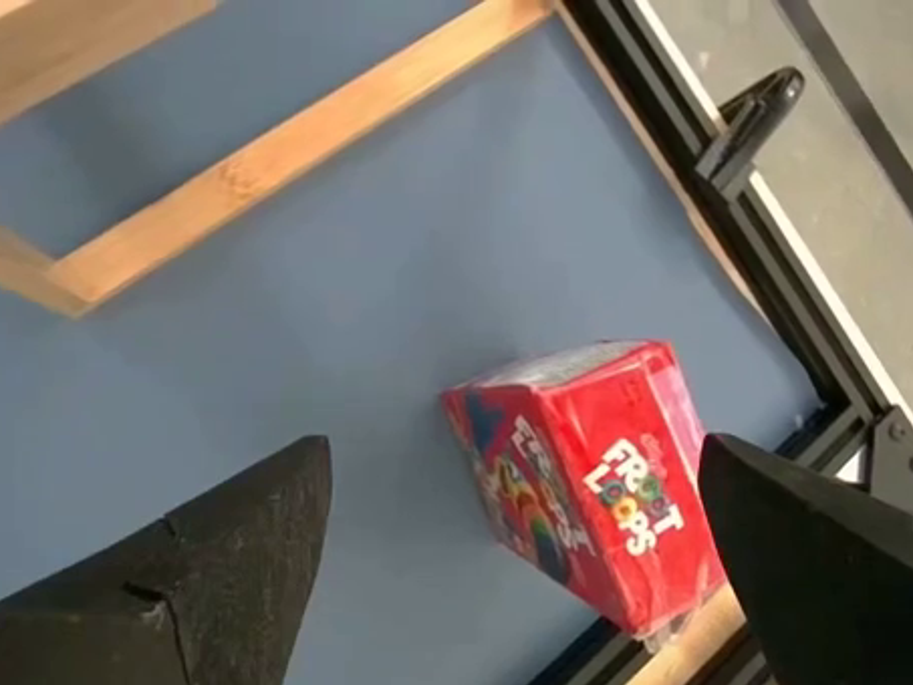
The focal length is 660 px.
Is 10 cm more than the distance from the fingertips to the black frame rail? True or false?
false
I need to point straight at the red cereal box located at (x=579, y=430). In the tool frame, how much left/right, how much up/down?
1.9 cm to the right / 2.4 cm down
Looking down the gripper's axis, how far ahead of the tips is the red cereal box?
6.4 cm
